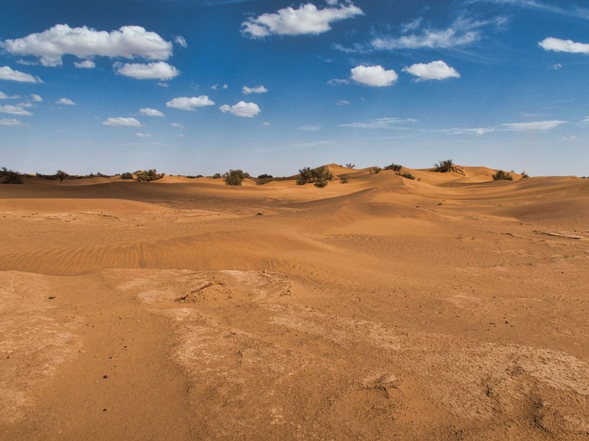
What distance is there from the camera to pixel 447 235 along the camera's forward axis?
13710 mm

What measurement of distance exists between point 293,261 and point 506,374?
541 cm

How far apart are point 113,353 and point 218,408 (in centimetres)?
156

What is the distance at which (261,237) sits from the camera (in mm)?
10054

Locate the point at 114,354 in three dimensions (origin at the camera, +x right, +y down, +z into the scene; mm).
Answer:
(-1880, 1403, 4009)

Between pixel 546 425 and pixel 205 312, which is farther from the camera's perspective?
pixel 205 312

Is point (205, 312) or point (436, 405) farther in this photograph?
point (205, 312)

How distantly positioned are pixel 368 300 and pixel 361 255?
4159mm

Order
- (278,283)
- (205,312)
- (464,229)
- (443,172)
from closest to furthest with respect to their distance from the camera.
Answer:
1. (205,312)
2. (278,283)
3. (464,229)
4. (443,172)

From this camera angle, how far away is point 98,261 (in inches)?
314

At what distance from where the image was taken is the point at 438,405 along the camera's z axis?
3292 mm

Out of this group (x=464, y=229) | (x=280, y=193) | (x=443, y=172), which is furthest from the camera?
(x=443, y=172)

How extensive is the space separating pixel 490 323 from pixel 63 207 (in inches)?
686

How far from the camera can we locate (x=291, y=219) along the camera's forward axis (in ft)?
48.7

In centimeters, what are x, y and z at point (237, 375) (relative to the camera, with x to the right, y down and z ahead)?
(-54, 147, 362)

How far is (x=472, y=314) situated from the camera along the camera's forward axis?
5.70 m

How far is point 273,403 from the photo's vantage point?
10.6 feet

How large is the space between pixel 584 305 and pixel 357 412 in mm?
5272

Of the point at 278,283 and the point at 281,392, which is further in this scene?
the point at 278,283

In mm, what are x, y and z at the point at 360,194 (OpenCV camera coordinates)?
(4420, -1770, 25342)

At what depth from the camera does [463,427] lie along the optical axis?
9.86ft

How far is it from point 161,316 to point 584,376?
4872mm

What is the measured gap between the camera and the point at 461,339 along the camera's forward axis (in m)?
4.71
